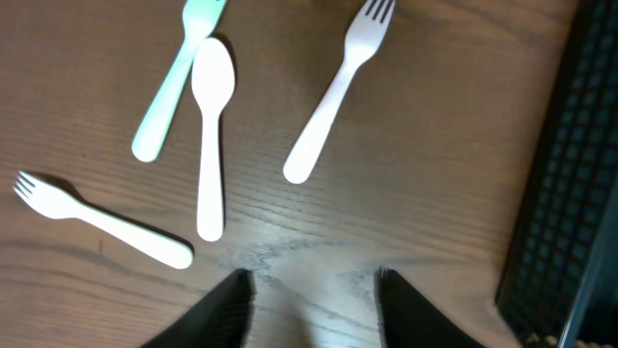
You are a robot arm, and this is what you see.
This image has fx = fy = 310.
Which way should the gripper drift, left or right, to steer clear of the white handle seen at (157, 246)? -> right
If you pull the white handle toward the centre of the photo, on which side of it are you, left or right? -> right
